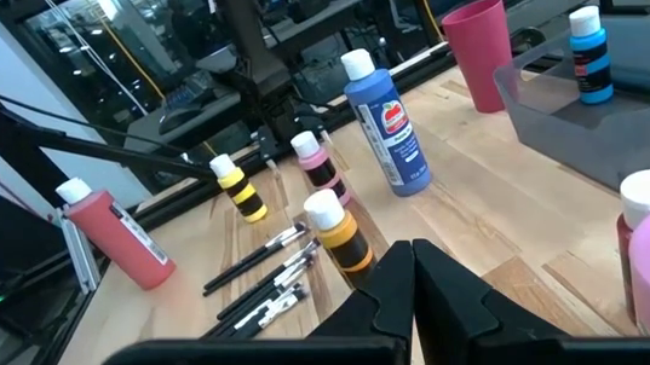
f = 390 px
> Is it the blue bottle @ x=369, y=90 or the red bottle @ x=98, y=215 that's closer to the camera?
blue bottle
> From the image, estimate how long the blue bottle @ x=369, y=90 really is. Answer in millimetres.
167
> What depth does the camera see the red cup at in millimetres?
460
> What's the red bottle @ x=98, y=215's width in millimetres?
50
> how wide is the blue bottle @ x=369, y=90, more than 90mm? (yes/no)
no
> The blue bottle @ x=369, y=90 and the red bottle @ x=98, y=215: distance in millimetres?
356
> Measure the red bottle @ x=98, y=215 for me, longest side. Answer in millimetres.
163
